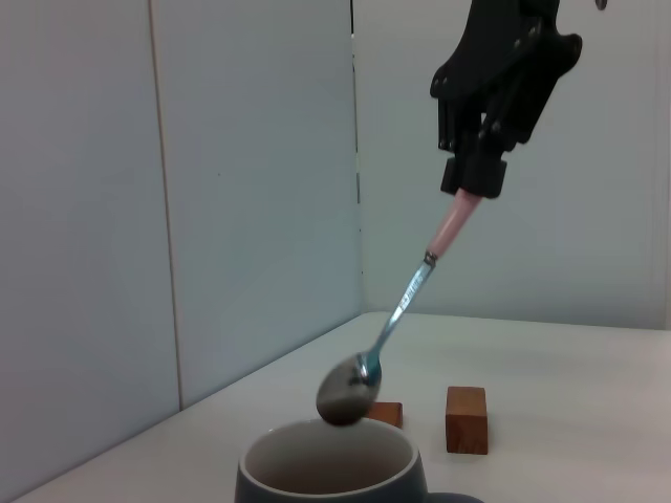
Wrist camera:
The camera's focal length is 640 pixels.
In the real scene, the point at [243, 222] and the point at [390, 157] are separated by 0.309 meters, point to point.
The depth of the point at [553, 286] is 0.847 meters.
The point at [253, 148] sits 0.689 meters from the camera.
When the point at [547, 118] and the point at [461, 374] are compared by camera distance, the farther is the point at [547, 118].
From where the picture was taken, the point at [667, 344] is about 0.720 meters away.
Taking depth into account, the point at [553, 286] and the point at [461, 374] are 0.264 meters apart.
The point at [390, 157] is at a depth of 0.907 meters.
